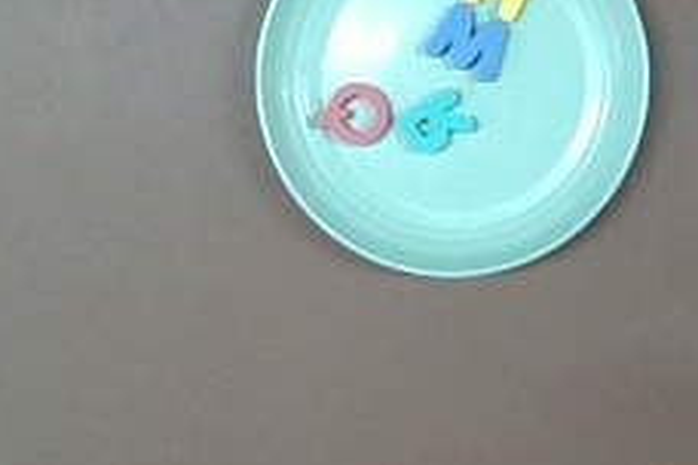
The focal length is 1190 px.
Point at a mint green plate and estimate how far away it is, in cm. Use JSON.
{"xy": [518, 185], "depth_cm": 62.6}
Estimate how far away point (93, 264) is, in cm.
64.3
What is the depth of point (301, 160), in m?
0.62
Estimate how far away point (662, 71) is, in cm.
62.5
